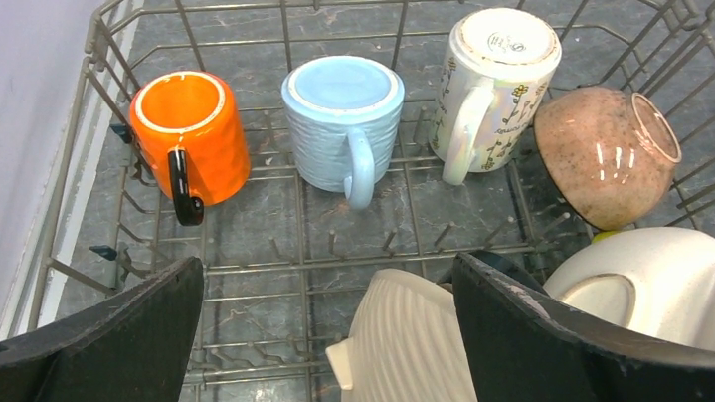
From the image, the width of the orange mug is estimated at 81mm.
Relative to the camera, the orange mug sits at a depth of 348mm.
